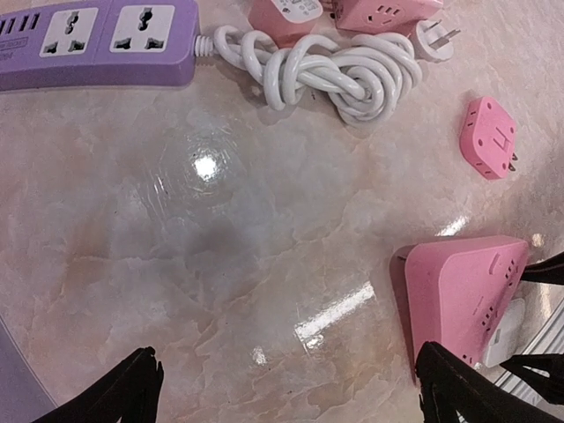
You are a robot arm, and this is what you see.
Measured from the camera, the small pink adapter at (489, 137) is 21.6 centimeters away.
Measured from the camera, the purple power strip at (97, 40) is 13.7 centimeters away.
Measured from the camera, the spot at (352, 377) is 20.5 centimeters away.
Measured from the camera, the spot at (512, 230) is 24.3 centimeters away.
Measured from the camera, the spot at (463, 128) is 22.5 centimeters away.
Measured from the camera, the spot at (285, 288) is 19.3 centimeters away.
